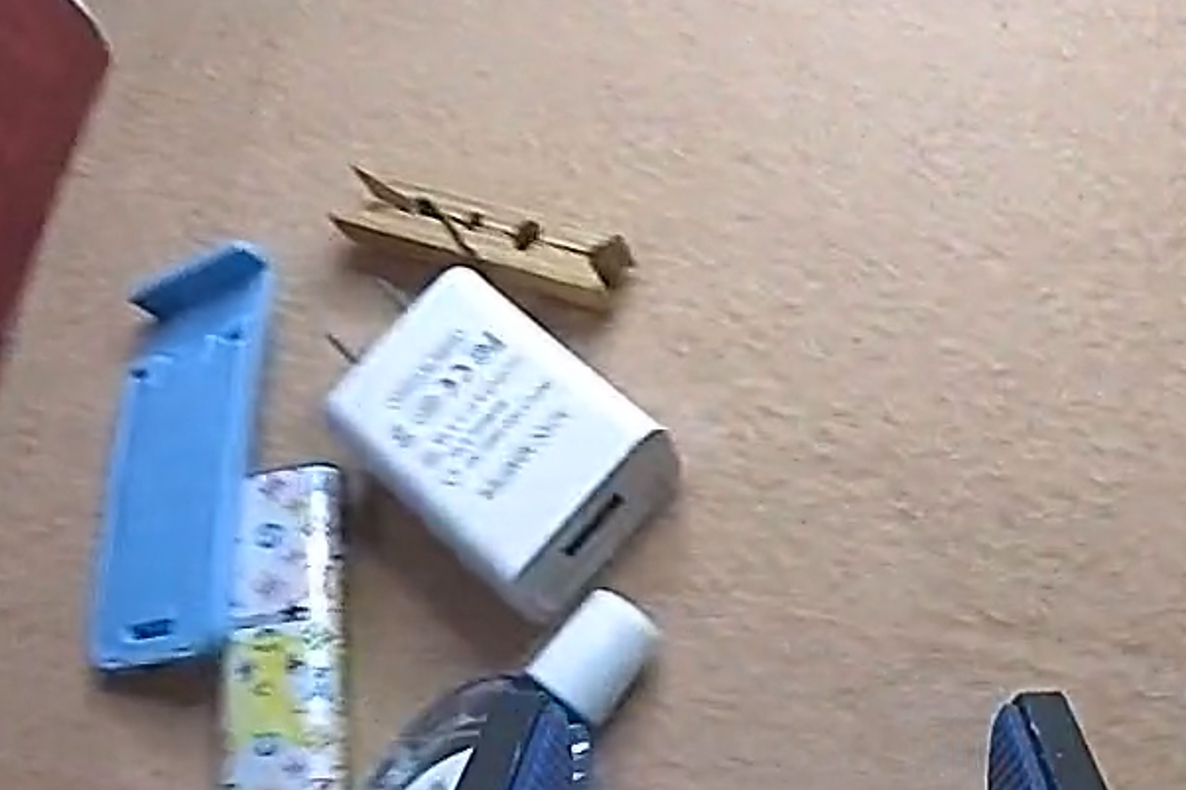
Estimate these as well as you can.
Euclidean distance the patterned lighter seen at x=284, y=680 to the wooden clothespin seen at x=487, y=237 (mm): 84
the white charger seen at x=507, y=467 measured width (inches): 1.3
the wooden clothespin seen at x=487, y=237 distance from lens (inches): 8.2
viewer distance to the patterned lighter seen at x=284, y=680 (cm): 18.1
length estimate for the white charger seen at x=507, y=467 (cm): 5.2
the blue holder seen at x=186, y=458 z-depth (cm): 20.1
